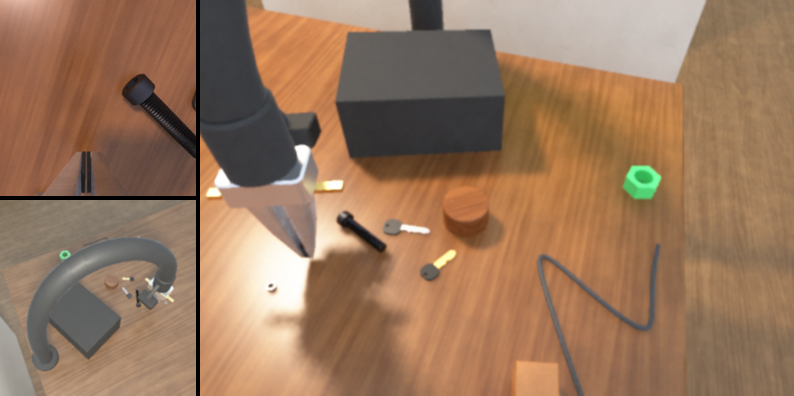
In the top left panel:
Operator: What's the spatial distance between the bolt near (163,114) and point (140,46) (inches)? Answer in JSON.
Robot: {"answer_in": 1.8}
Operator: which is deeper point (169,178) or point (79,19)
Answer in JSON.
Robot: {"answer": "point (169,178)"}
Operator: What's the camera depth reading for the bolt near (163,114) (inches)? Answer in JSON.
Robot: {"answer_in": 4.3}
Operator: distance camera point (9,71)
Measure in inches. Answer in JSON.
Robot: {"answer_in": 4.2}
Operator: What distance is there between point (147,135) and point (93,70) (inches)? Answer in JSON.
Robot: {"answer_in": 2.4}
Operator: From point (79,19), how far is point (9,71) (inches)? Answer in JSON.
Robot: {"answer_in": 2.1}
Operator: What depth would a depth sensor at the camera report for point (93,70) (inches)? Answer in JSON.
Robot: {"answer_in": 4.4}
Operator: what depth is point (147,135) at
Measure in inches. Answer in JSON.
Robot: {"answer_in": 4.9}
